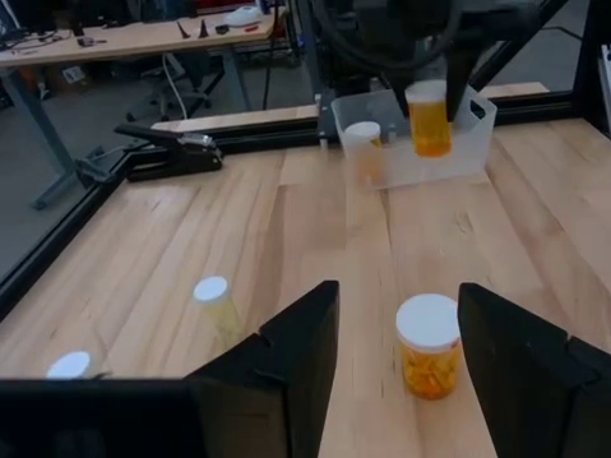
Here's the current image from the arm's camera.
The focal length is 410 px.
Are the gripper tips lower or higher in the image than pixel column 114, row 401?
In the image, the gripper tips appear higher than pixel column 114, row 401.

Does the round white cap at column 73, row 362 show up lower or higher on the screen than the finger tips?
The round white cap at column 73, row 362 is lower in the photo.

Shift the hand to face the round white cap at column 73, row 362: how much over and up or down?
About 207 mm to the left and 118 mm down.

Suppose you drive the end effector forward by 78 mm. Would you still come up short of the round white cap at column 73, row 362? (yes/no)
yes

